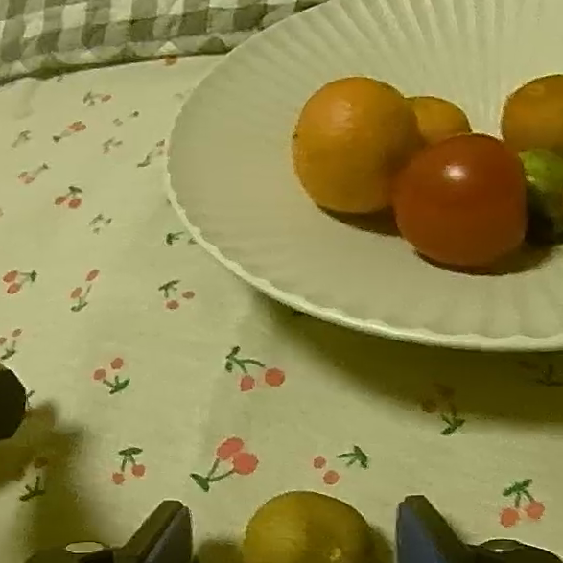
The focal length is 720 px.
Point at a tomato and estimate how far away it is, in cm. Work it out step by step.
Position in the image: (458, 201)
Opposite edges: (392, 201), (526, 201)
Span in the image = 526 - 392 = 134 px
Actual span ≈ 3.7 cm
Depth = focal length × actual span / span in the image = 720 × 3.7 / 134 = 19.9 cm
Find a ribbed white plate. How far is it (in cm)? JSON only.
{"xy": [464, 37], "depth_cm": 27.3}
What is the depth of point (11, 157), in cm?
32.9
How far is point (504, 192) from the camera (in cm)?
18.0
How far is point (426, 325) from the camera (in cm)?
15.7
